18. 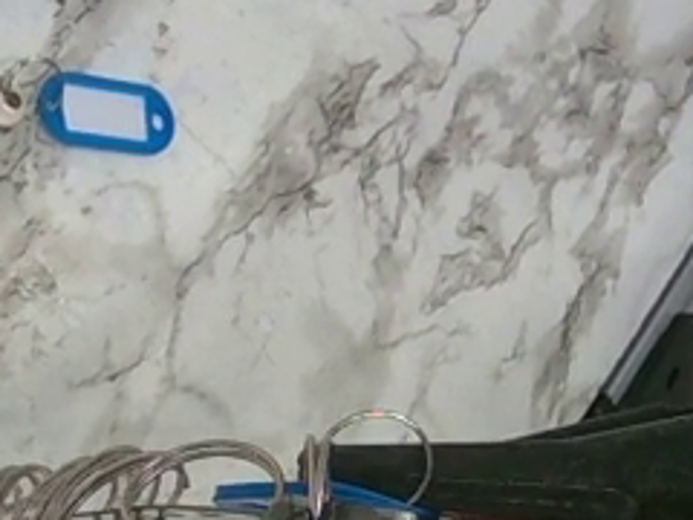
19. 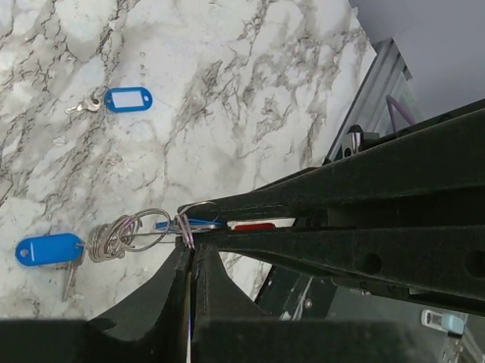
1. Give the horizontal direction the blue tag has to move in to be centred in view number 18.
Right.
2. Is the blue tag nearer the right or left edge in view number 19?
Left.
